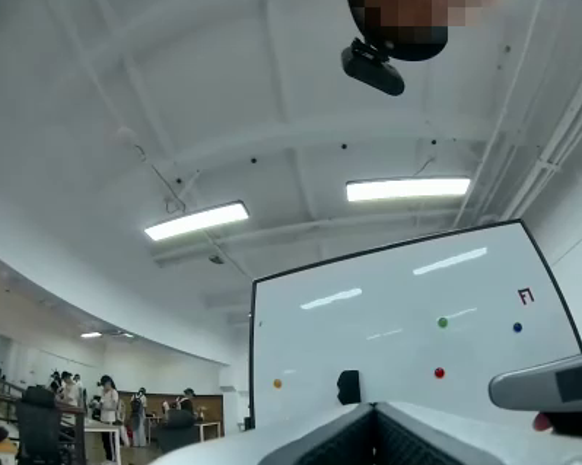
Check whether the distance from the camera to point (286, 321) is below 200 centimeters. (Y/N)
Y.
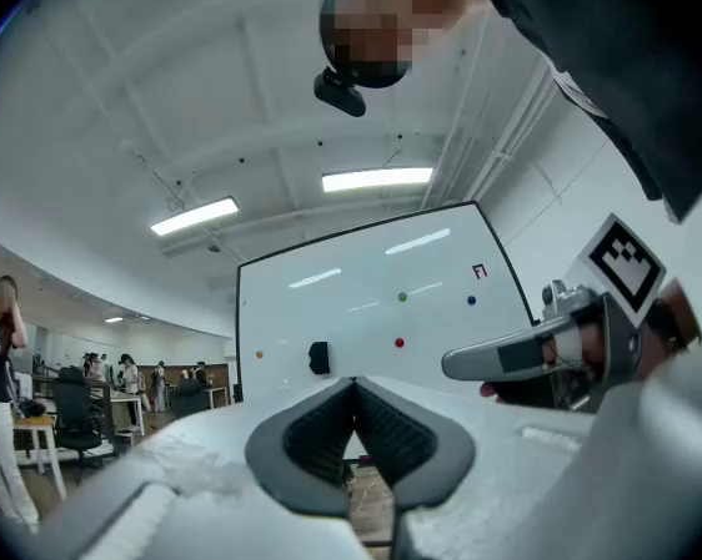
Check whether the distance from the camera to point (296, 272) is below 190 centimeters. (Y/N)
Y.
